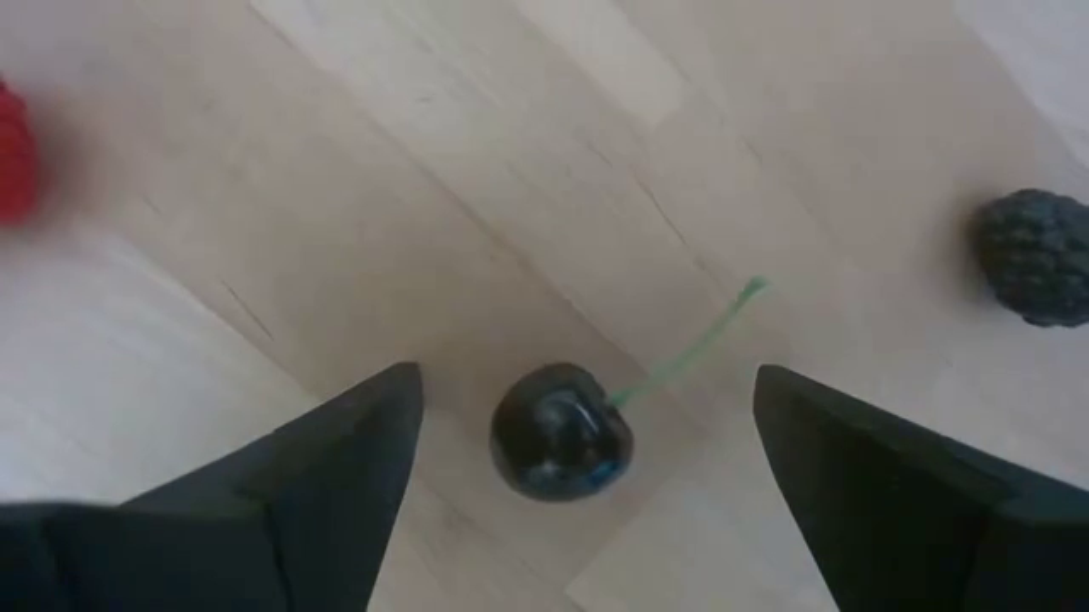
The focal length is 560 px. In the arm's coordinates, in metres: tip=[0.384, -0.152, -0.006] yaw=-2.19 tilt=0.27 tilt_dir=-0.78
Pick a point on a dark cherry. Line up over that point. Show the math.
Dark cherry: at (562, 432)
Where the gripper would land: (601, 401)
Gap right in the image ≈ -0.008 m
Gap up in the image ≈ -0.004 m
Image right, in the arm's axes = (cos(yaw), sin(yaw)) = (cos(-2.19), sin(-2.19)) = (-0.580, -0.814)
Image up, in the arm's axes = (-sin(yaw), cos(yaw)) = (0.814, -0.580)
Move = gap right × image right + gap up × image up = -0.008 × (-0.580, -0.814) + (-0.004) × (0.814, -0.580) = (0.001, 0.009) m
Goal = tip + move = (0.384, -0.152) + (0.001, 0.009) = (0.385, -0.143) m
Distance to move = √(0.001² + 0.009²) = 0.009 m
Already lined up (within 0.02 m)? 0.009 < 0.02, so yes
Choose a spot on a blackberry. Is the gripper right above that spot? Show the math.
Blackberry: at (1037, 255)
Where the gripper would land: (601, 401)
Gap right in the image ≈ 0.085 m
Gap up in the image ≈ 0.030 m
Image right, in the arm's axes = (cos(yaw), sin(yaw)) = (cos(-2.19), sin(-2.19)) = (-0.580, -0.814)
Image up, in the arm's axes = (-sin(yaw), cos(yaw)) = (0.814, -0.580)
Move = gap right × image right + gap up × image up = 0.085 × (-0.580, -0.814) + 0.030 × (0.814, -0.580) = (-0.025, -0.087) m
Goal = tip + move = (0.384, -0.152) + (-0.025, -0.087) = (0.359, -0.239) m
Distance to move = √((-0.025)² + (-0.087)²) = 0.091 m
Lined up (within 0.02 m)? 0.091 ≥ 0.02, so no
